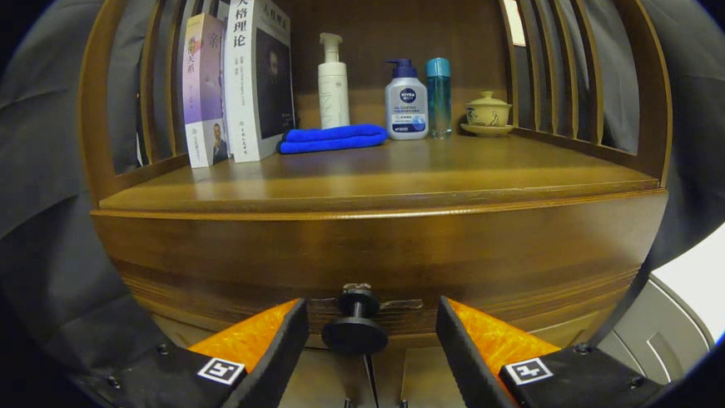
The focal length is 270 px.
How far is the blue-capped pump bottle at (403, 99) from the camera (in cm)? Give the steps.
Actual span ≈ 6.2 cm
Edge pixels: (384, 100), (428, 98)
Span in the image = √((428 - 384)² + (100 - 98)²) = 44 px
Depth = focal length × actual span / span in the image = 270 × 6.2 / 44 = 38.0 cm
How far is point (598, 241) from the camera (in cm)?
15.6
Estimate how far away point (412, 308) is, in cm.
17.3
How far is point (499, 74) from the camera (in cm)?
43.6
